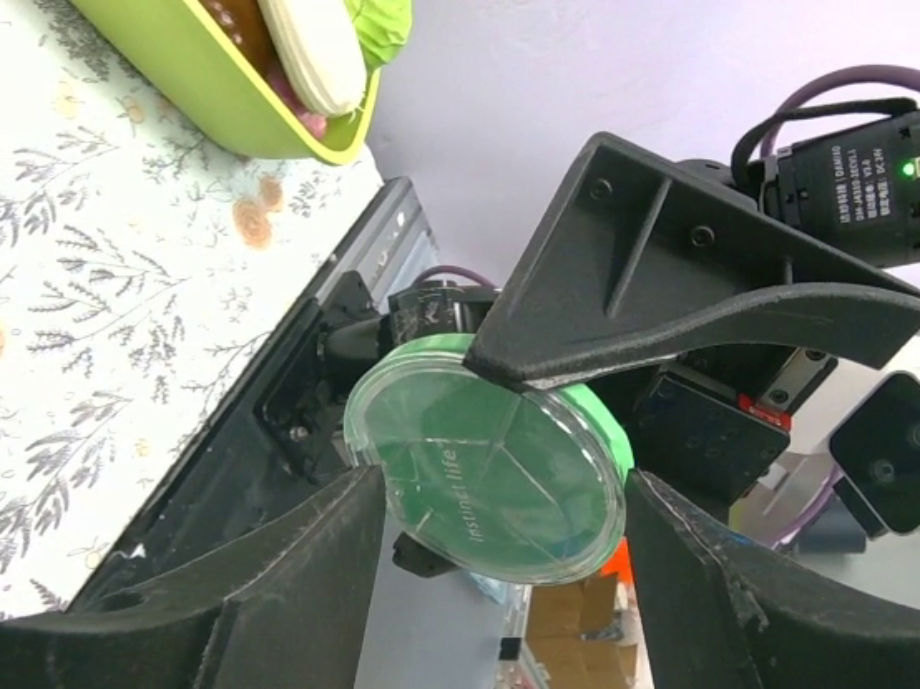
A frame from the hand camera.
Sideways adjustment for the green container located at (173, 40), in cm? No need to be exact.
18 centimetres to the left.
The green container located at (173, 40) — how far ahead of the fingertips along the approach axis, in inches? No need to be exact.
11 inches.
